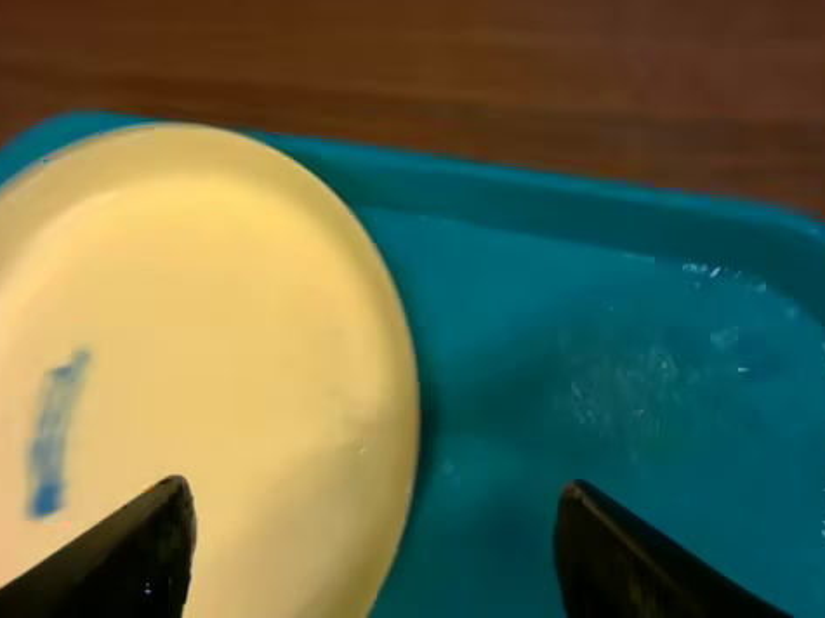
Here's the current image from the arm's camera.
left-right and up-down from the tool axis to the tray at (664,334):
right 79 millimeters, up 1 millimeter
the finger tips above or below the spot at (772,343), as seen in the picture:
below
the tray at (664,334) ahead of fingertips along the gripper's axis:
63 millimeters
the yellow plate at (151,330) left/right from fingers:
left 74 millimeters
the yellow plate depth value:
188 millimeters
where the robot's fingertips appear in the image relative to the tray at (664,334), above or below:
below
